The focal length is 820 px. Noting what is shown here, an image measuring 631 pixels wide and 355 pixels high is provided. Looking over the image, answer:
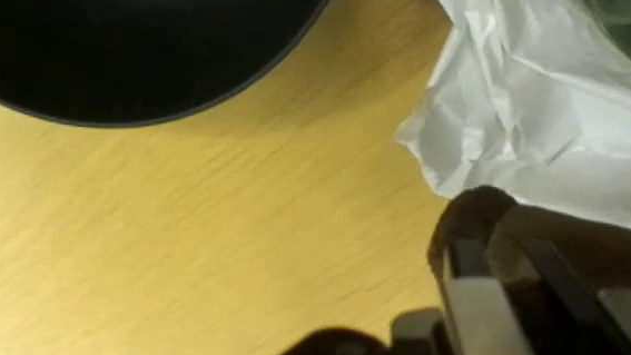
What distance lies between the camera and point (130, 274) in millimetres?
362

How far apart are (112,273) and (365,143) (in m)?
0.13

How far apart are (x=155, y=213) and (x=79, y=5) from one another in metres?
0.09

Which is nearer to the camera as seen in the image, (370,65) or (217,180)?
(370,65)

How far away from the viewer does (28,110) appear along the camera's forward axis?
0.875 feet

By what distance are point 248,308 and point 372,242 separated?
65 mm

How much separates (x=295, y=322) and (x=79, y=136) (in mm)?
120

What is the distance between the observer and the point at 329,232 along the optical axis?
33.8 centimetres

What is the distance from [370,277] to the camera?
0.34 m

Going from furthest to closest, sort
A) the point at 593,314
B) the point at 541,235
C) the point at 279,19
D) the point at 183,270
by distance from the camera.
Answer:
the point at 183,270 → the point at 279,19 → the point at 541,235 → the point at 593,314

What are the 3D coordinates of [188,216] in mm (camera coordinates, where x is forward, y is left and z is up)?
(347, 53, -16)

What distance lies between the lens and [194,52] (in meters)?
0.29

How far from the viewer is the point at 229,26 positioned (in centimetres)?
29.5

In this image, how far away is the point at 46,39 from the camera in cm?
29.7

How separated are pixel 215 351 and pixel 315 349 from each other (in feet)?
0.86

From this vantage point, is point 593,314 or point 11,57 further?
point 11,57

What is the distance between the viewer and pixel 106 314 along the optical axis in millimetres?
373

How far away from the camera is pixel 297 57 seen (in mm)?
314

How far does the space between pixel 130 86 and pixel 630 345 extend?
0.21 meters

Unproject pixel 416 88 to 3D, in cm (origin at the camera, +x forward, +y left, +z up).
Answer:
(31.0, -3.9, 3.4)

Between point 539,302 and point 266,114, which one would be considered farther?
point 266,114

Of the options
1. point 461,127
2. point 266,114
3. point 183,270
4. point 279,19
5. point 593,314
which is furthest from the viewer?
point 183,270

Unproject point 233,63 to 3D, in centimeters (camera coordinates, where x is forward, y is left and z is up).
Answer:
(27.0, 2.7, 3.7)
